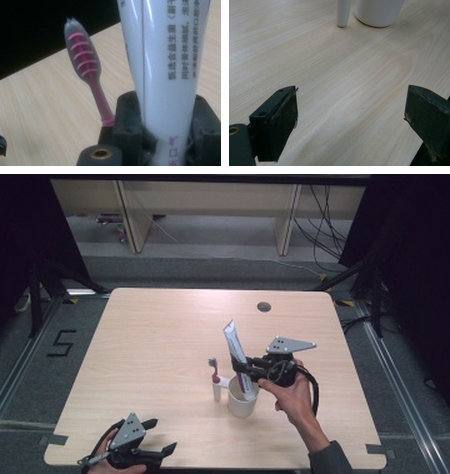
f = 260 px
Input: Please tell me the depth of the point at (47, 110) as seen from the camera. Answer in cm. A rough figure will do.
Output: 39
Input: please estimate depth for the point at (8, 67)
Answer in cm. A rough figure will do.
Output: 68
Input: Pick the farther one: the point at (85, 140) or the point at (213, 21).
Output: point at (213, 21)
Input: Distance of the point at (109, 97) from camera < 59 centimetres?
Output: Yes
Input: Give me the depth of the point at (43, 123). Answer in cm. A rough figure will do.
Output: 37
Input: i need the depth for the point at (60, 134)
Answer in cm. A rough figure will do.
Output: 34
